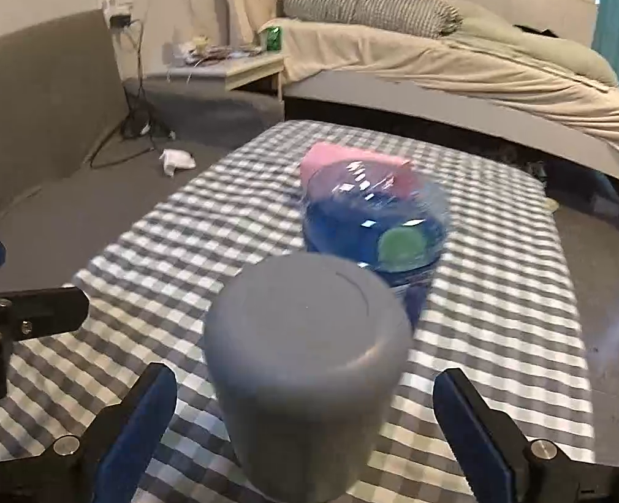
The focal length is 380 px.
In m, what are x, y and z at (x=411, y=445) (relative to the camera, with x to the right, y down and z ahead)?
(0.054, 0.101, 0.174)

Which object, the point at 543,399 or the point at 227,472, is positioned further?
the point at 543,399

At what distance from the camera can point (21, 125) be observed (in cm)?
72.1

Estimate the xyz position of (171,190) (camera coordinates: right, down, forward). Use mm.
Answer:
(-304, -138, 792)

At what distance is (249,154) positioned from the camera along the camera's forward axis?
448mm

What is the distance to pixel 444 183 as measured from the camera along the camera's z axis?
1.363 feet

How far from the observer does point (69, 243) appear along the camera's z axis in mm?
637

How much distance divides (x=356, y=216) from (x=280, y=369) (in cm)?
7.7

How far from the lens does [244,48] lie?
1.448m

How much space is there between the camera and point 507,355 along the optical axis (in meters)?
0.222

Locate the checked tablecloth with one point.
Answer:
[491, 334]

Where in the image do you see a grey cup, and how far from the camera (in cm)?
(307, 377), 9.7 cm

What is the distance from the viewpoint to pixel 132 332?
0.739ft

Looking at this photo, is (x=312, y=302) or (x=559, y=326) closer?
(x=312, y=302)

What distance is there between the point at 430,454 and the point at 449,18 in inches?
76.96

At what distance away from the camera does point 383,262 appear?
15.2 cm

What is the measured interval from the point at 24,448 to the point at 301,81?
5.576 ft

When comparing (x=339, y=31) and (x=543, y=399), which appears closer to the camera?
(x=543, y=399)

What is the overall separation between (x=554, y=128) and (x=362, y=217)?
156.9 centimetres
